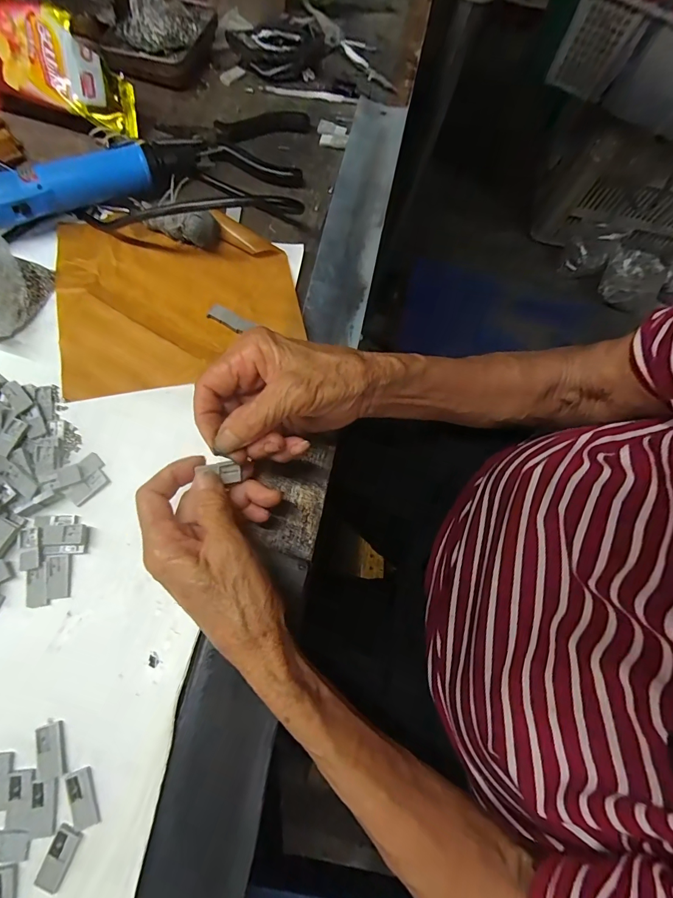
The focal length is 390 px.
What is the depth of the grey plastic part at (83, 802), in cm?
22.4
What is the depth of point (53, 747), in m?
0.230
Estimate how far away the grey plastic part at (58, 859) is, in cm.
21.5
